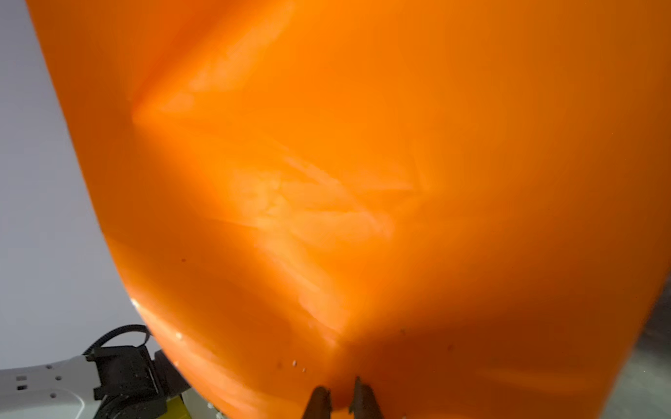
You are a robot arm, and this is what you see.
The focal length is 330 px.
Prompt: what depth is the spot at pixel (67, 388) at
Response: about 13.0 inches

Prompt: At what distance from the camera does the spot at pixel (88, 388) appear?
Response: about 13.4 inches

Prompt: Depth to the spot at pixel (142, 387), please.
Response: about 14.6 inches

Prompt: Would you say the spot at pixel (102, 381) sits under 20 inches away from the camera? Write 1 for yes and 0 for no.
Response: 1

Prompt: Is distance camera to the spot at pixel (21, 277) smaller than 16 inches? Write 1 for yes and 0 for no.
Response: 0

Prompt: Could you work out the distance between the spot at pixel (88, 388) and the spot at pixel (67, 388)?
Response: about 0.7 inches

Prompt: I want the one farther from the camera, the spot at pixel (3, 245) or the spot at pixel (655, 406).
Response: the spot at pixel (3, 245)

Prompt: How distant is the spot at pixel (655, 406) from the spot at pixel (3, 245)?
Response: about 31.4 inches

